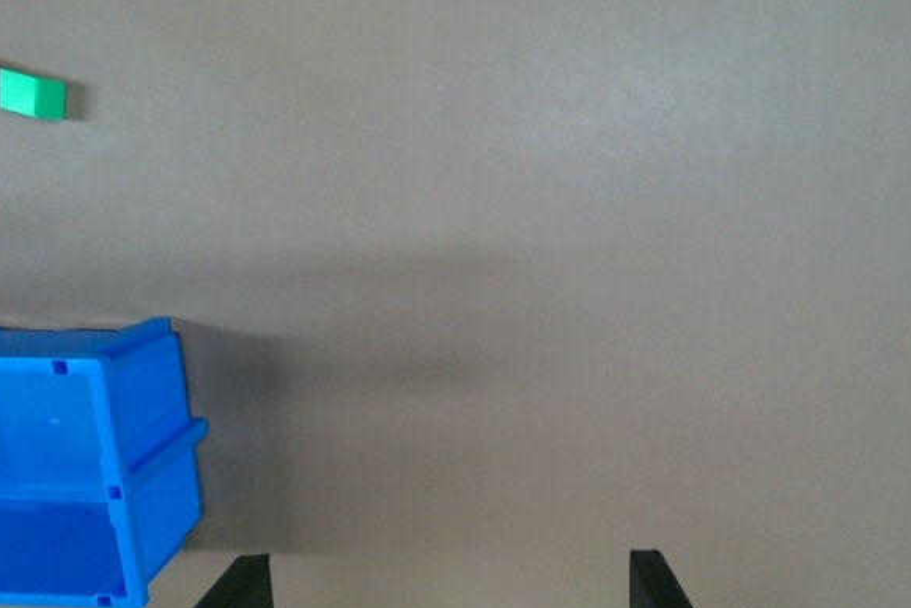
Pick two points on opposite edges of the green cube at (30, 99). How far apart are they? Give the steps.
Physical span ~ 3.7 cm
Edges: (27, 115), (36, 75)
Apparent span = sqrt((36 - 27)**2 + (115 - 75)**2) = 41 px
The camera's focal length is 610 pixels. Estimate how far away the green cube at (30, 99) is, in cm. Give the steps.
Depth = focal length * physical span / apparent span = 610 * 3.7 / 41 = 55.0 cm
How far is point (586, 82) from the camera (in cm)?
55.3
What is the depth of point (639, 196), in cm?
57.8
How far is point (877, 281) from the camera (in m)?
0.58
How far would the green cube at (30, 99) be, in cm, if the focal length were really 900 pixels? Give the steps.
Depth = focal length * physical span / apparent span = 900 * 3.7 / 41 = 81.2 cm
